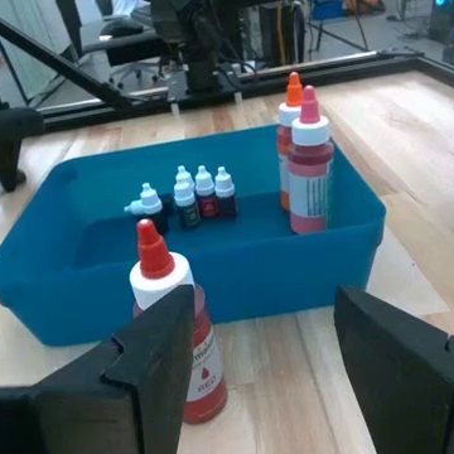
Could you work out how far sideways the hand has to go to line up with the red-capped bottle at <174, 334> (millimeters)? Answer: 20 millimeters to the left
